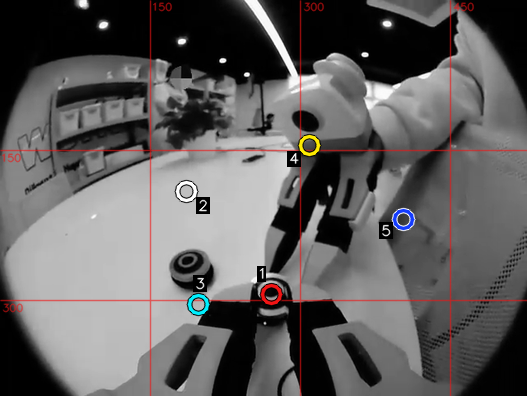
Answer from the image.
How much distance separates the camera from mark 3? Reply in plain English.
Approximately 12.4 cm.
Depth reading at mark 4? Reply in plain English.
15.2 cm, roughly.
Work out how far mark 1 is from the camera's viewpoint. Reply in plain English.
11.8 cm, roughly.
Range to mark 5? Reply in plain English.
19.7 cm.
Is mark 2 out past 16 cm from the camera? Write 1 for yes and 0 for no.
1
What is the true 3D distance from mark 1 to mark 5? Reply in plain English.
Best guess: 21.5 cm.
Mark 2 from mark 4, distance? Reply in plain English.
The distance is about 31.4 cm.
